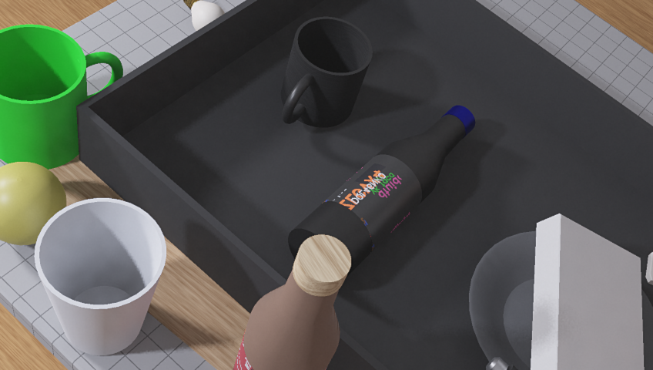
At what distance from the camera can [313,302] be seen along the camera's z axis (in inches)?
18.06

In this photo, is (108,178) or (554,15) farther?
(554,15)

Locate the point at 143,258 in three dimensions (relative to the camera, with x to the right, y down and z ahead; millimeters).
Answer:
(-138, 55, 609)

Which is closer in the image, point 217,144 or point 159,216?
point 159,216

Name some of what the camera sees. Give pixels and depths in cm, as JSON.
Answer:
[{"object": "bulb", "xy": [203, 12], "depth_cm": 81.3}, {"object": "mug", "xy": [40, 77], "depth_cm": 73.0}, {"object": "bottle", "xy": [385, 189], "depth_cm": 69.7}, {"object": "ball", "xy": [28, 201], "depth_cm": 61.8}]

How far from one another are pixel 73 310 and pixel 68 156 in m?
0.211

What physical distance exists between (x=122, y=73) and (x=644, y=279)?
1.727ft

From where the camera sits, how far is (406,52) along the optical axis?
886 millimetres

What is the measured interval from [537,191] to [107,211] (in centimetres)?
43.4

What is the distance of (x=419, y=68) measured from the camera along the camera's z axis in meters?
0.875

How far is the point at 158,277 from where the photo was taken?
0.554 meters

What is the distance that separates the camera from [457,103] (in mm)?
858

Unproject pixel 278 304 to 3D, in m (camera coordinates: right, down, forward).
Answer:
(-0.029, 0.072, 0.488)

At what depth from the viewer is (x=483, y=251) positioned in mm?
756

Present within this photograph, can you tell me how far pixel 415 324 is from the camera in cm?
69.6

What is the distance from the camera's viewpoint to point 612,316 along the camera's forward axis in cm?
66.1

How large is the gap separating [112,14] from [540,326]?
52.1 cm

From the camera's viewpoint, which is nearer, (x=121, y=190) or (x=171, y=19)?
(x=121, y=190)
